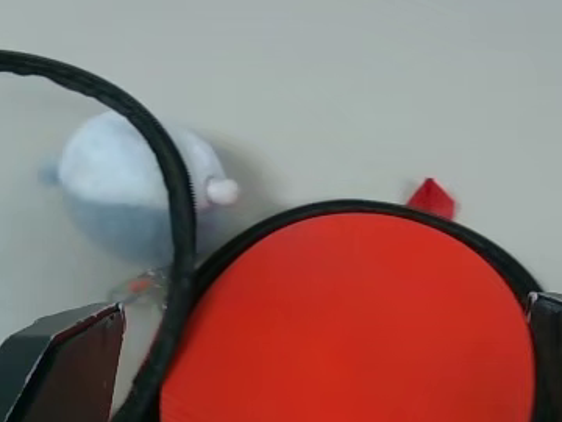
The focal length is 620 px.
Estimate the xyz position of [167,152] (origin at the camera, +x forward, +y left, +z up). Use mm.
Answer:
(281, 51, 26)

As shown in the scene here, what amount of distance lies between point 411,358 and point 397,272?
1.74 inches

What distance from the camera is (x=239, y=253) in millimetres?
307

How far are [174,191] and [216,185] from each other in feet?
0.087

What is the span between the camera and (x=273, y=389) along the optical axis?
0.864 feet

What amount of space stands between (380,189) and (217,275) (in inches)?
3.90

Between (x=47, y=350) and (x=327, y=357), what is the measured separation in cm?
20.9

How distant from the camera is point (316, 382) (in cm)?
26.5

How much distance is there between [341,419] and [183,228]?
0.109 m

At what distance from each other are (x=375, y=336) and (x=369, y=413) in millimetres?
36

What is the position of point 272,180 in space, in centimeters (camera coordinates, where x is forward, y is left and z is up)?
(33.9, 0.5, 1.6)

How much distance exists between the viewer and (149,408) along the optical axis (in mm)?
259

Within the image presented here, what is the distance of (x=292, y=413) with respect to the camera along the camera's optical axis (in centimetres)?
25.6

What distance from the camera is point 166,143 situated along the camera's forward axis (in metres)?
0.282

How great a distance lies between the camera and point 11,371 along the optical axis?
7.0cm

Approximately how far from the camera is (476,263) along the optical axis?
0.297m

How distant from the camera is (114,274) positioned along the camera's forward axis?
0.303 metres

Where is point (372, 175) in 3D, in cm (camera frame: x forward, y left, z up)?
(33.9, -4.9, 1.8)
